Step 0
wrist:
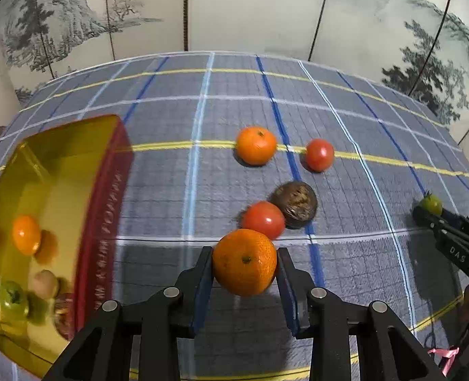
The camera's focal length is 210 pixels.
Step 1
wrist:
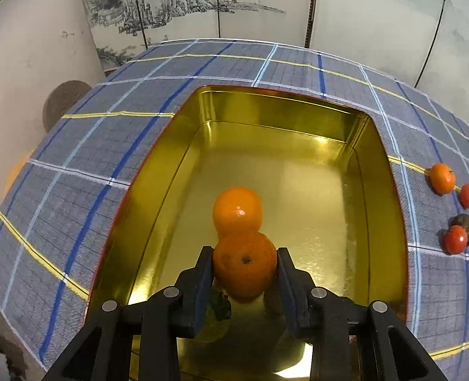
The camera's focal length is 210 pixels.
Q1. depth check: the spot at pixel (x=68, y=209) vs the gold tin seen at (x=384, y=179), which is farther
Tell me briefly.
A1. The spot at pixel (x=68, y=209) sits farther back.

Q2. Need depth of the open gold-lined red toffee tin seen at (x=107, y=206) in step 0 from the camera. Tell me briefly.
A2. 6 inches, roughly.

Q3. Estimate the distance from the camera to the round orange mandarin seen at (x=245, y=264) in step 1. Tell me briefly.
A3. Close to 4 inches.

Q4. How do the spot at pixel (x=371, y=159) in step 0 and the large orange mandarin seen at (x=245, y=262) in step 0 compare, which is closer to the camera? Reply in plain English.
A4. Should be the large orange mandarin seen at (x=245, y=262) in step 0.

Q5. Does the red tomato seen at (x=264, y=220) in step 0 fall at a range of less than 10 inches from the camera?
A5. Yes

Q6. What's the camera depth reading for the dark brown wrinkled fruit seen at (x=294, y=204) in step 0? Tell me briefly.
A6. I'd say 6 inches.

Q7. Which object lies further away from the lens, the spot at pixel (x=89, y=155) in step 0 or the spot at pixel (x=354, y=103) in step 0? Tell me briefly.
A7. It would be the spot at pixel (x=354, y=103) in step 0.

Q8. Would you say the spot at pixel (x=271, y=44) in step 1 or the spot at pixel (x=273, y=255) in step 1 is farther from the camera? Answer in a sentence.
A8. The more distant is the spot at pixel (x=271, y=44) in step 1.

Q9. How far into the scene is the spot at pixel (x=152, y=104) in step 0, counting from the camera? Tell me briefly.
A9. I'd estimate 11 inches.

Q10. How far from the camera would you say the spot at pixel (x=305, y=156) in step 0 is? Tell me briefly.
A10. About 8 inches from the camera.

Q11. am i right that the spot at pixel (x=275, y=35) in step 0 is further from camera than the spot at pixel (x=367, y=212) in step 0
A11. Yes

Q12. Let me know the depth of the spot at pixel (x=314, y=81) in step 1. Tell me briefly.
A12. It's roughly 11 inches from the lens.

